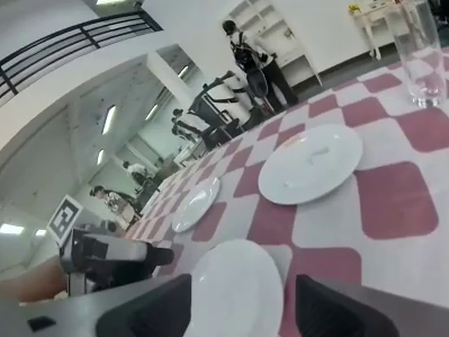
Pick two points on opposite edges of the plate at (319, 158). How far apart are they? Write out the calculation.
True span ≈ 15.2 cm
Edge pixels: (258, 188), (362, 141)
Span in the image = √((362 - 258)² + (188 - 141)²) = 114 px
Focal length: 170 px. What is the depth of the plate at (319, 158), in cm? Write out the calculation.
Depth = focal length × true span / span in the image = 170 × 15.2 / 114 = 22.7 cm
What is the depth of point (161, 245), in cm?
37.9
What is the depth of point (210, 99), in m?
2.412
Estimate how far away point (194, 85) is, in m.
5.204
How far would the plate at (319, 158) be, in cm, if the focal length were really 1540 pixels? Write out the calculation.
Depth = focal length × true span / span in the image = 1540 × 15.2 / 114 = 205.3 cm
